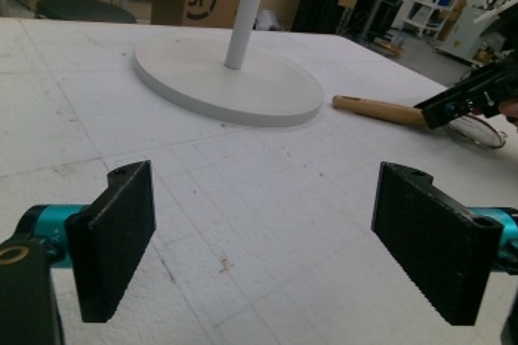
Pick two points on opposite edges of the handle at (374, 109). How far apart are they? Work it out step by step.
Physical span ≈ 10.7 cm
Opposite edges: (334, 102), (424, 119)
Span in pixels = √((424 - 334)² + (119 - 102)²) = 92 px
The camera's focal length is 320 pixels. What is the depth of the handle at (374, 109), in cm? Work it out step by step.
Distance from the camera = focal length × physical span / span in pixels = 320 × 10.7 / 92 = 37.2 cm
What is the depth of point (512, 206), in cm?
29.0
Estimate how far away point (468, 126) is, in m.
0.430
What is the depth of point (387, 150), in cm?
31.7
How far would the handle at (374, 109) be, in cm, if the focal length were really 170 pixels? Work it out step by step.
Distance from the camera = focal length × physical span / span in pixels = 170 × 10.7 / 92 = 19.8 cm
